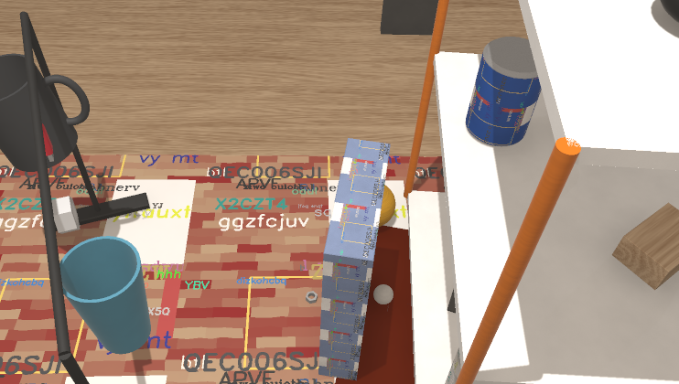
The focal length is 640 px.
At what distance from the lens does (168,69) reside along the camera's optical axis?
2.583 meters

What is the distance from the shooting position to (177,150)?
7.496 feet

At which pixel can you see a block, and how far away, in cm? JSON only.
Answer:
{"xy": [662, 245], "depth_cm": 63.3}

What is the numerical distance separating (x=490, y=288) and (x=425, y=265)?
37.0 centimetres

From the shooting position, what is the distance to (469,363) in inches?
20.88

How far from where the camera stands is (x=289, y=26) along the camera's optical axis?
2818mm

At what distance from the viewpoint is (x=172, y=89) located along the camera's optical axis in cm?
250.6

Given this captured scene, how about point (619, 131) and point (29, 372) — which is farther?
point (29, 372)

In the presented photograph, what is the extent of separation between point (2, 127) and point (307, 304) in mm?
473

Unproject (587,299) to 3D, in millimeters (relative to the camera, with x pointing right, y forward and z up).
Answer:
(245, 627, -106)

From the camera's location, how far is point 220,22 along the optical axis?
2.817 meters

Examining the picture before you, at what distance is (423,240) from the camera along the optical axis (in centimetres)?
103.3

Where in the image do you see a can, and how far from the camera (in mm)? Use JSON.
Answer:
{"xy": [503, 92], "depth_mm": 703}

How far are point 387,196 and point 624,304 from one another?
0.460m

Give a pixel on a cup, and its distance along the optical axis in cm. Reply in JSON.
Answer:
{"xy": [102, 279], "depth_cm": 60.4}

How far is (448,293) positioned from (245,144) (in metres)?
1.479

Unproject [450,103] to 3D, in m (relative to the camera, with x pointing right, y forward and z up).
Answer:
(0.142, 0.814, 0.112)

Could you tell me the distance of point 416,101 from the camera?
252.3cm

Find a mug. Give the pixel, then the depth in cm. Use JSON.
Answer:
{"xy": [16, 112], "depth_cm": 73.4}
